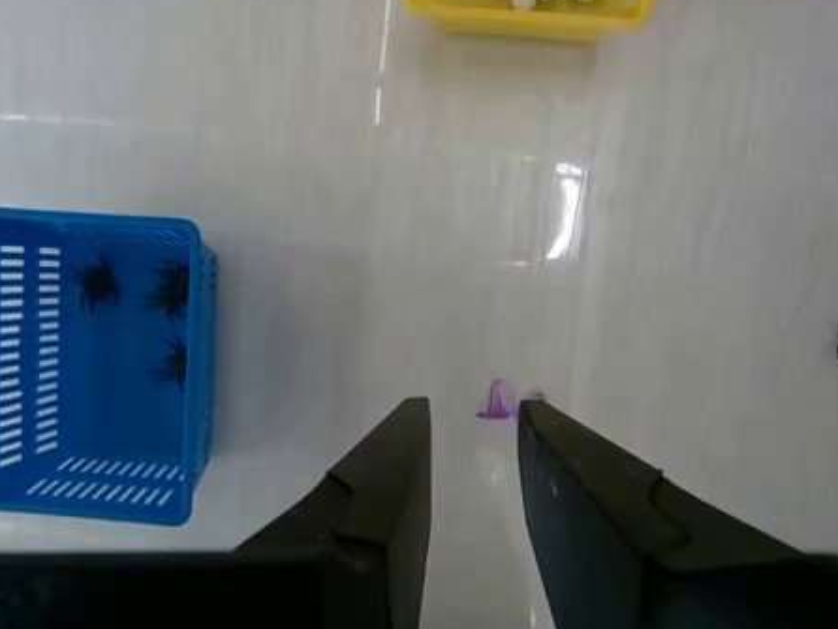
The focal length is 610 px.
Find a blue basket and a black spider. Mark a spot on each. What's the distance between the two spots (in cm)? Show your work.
Blue basket: at (91, 410), depth: about 35.3 cm
Black spider: at (171, 295), depth: about 34.4 cm
Gap in the image plane: about 8.4 cm
Depth gap = 35.3 - 34.4 = 0.9 cm
Total distance = sqrt(gap in the image plane^2 + depth gap^2) = sqrt(8.4^2 + 0.9^2) = 8.4 cm
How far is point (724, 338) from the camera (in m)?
0.34
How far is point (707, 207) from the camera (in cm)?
33.0
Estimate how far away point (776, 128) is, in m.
0.32
